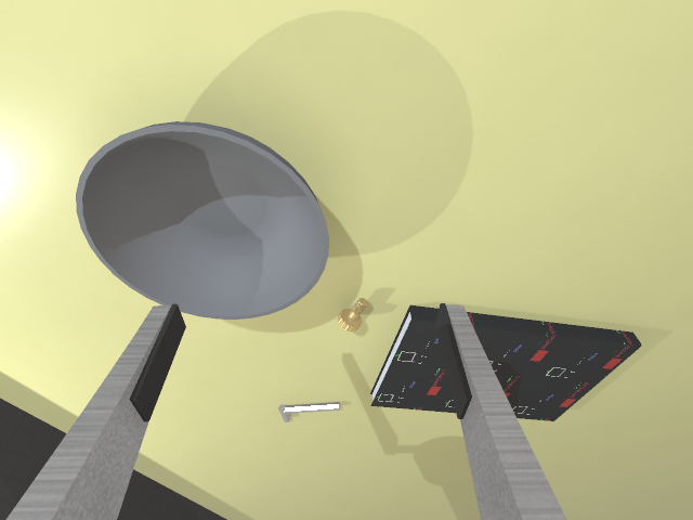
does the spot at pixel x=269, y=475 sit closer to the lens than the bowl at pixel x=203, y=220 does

No.

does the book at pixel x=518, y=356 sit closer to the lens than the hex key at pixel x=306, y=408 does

Yes.

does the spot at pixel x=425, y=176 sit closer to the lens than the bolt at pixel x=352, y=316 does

Yes.

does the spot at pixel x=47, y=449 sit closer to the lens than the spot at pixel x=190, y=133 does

No.

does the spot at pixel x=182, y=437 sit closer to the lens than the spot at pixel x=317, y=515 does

Yes.

